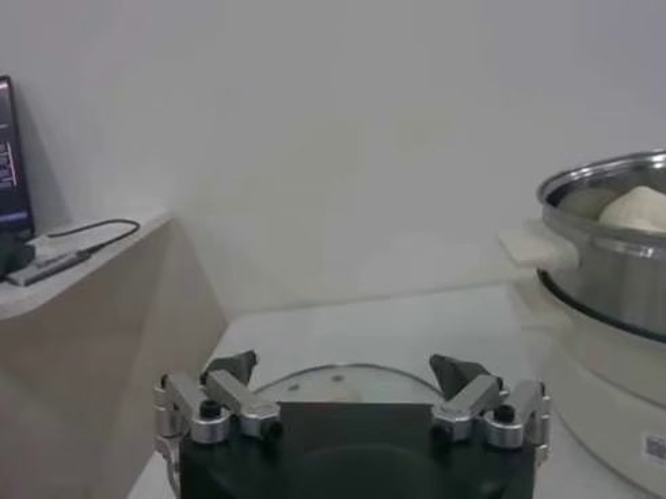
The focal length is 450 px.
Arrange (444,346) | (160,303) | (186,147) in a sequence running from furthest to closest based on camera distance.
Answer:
(160,303) → (186,147) → (444,346)

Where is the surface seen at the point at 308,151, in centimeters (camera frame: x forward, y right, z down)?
(71.2, -3.9, -15.5)

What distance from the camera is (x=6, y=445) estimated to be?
3.072ft

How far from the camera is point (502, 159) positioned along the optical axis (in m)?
0.688

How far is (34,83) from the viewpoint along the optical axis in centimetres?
73.0

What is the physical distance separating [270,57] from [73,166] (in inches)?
15.27

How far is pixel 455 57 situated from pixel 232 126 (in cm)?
35.3

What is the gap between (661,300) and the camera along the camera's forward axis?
287mm

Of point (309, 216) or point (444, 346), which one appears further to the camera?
point (309, 216)

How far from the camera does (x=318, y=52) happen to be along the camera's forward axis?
673 millimetres

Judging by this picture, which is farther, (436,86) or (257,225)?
(257,225)

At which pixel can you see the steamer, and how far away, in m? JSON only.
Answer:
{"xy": [650, 278], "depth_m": 0.290}

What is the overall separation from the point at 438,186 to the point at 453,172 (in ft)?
0.099

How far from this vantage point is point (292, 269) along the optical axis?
30.14 inches

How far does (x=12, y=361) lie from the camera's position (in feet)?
2.873

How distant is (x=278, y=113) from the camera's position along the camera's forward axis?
0.701 m

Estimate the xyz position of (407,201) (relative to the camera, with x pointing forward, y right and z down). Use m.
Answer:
(0.717, 0.119, -0.076)

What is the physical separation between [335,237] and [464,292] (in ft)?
0.748
